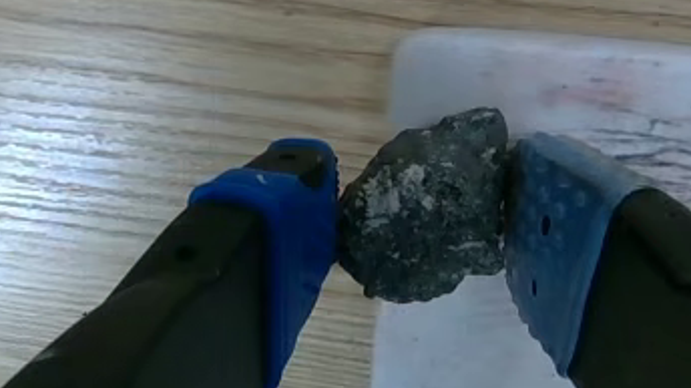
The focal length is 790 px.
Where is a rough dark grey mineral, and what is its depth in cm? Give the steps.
Location: (420, 226)
Opposite edges: (340, 206), (501, 206)
Size in pixels = 501 - 340 = 161 px
Actual size ≈ 2.7 cm
Depth = focal length * actual size / size in pixels = 790 * 2.7 / 161 = 13.2 cm
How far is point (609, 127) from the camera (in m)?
0.117
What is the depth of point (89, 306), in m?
0.168
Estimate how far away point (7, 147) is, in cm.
15.6
